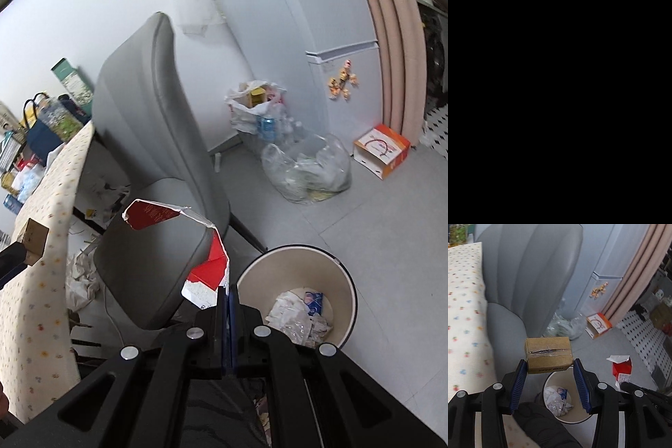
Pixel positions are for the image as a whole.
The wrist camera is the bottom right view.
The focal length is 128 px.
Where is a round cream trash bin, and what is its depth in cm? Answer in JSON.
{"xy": [563, 399], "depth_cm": 61.6}
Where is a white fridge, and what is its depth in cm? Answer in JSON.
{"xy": [611, 239], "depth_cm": 57.3}
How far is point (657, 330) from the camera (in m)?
1.741
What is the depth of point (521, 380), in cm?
9.6
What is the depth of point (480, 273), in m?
0.270
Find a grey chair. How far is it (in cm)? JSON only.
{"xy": [528, 266], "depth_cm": 43.5}
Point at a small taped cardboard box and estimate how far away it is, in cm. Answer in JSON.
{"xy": [548, 354], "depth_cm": 12.0}
